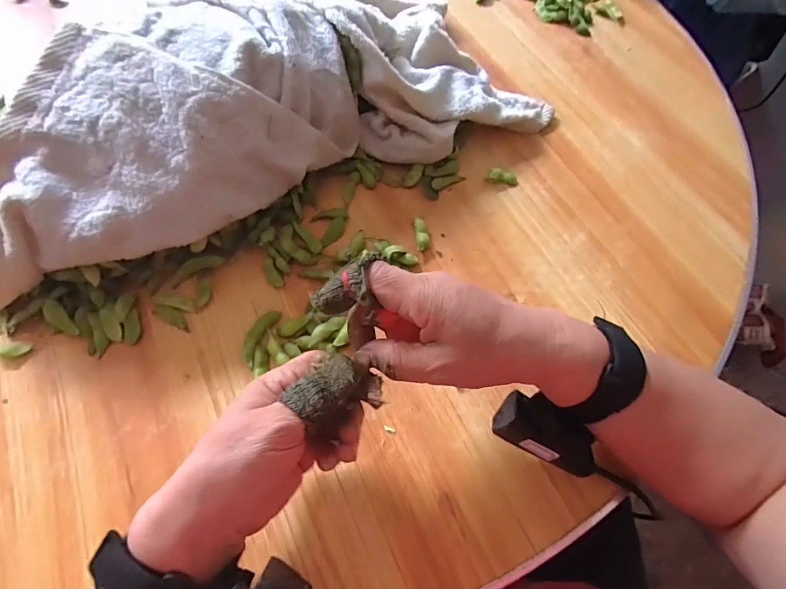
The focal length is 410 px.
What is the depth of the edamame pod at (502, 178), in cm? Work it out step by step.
Edges: (486, 175), (518, 181)
Actual span ≈ 3.5 cm
Span in the image = √((518 - 486)² + (181 - 175)²) = 33 px
Distance = focal length · actual span / span in the image = 410 · 3.5 / 33 = 43.5 cm
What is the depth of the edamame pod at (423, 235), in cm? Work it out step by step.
Edges: (418, 217), (424, 251)
Actual span ≈ 3.4 cm
Span in the image = √((424 - 418)² + (251 - 217)²) = 35 px
Distance = focal length · actual span / span in the image = 410 · 3.4 / 35 = 39.8 cm
